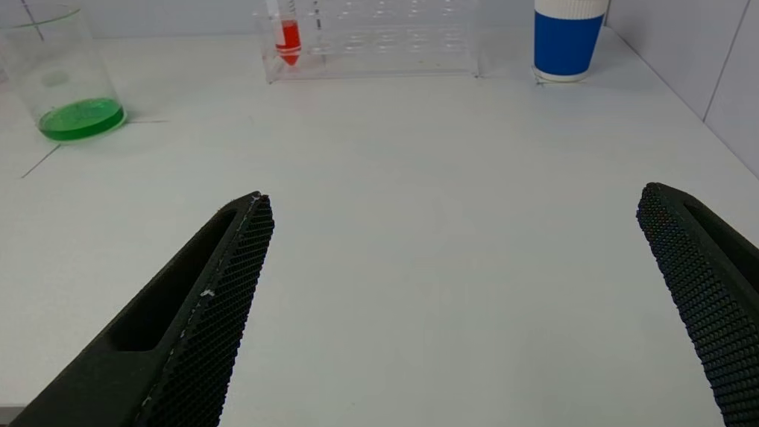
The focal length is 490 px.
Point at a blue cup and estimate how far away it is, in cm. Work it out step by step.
Position in the image: (568, 13)
Edge pixels: (535, 28), (599, 30)
Apparent size = √((599 − 535)² + (30 − 28)²) = 64 px
Real size ≈ 6.3 cm
Distance from the camera = focal length × real size ÷ apparent size = 490 × 6.3 ÷ 64 = 48.2 cm
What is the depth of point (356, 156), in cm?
41.4
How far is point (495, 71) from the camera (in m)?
0.550
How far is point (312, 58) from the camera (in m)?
0.536
